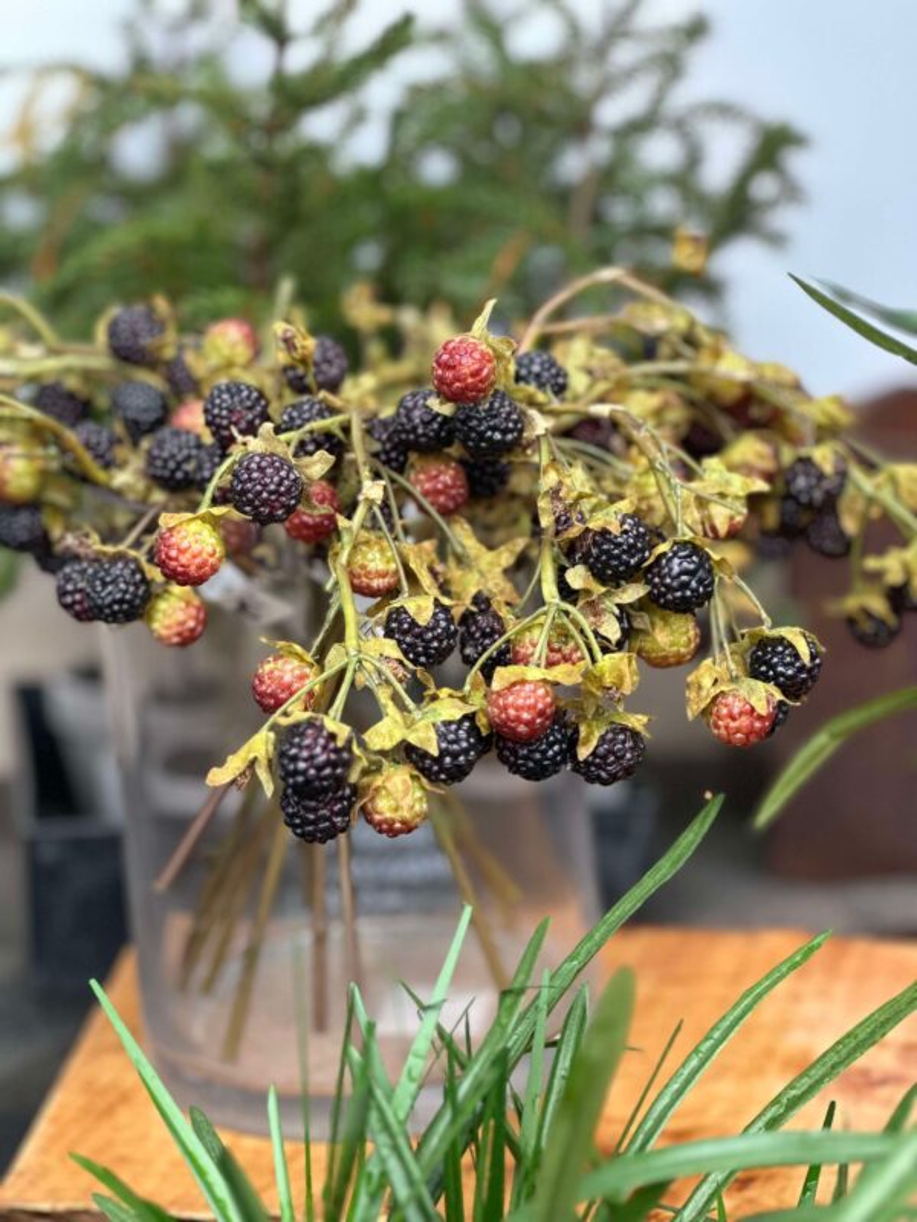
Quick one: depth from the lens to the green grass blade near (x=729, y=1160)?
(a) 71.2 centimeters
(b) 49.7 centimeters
b
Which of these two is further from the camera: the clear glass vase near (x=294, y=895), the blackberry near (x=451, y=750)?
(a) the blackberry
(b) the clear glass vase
b
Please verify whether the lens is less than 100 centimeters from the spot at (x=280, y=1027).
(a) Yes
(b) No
a
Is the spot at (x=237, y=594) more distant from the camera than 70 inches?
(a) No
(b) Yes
a
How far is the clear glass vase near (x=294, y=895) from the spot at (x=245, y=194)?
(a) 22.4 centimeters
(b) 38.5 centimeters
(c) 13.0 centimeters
b
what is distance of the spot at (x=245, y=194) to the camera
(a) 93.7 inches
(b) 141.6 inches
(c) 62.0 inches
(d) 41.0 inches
d
